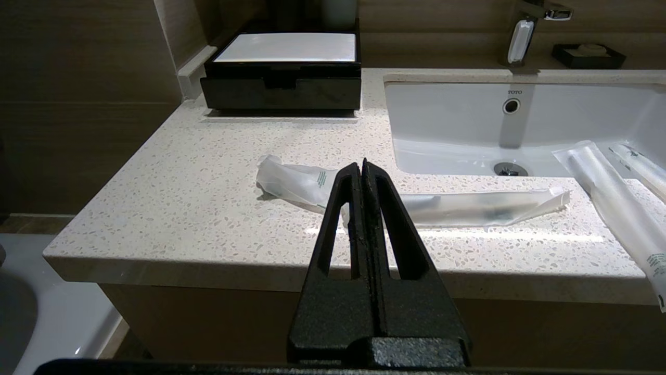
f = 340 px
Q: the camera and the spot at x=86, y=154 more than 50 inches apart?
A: nope
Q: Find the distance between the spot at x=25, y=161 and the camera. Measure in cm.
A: 62.7 centimeters
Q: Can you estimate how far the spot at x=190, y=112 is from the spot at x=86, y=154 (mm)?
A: 269 millimeters
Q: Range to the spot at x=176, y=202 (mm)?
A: 340 millimeters
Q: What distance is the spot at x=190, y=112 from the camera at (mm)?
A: 490 millimeters
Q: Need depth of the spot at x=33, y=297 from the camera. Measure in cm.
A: 53.8 centimeters
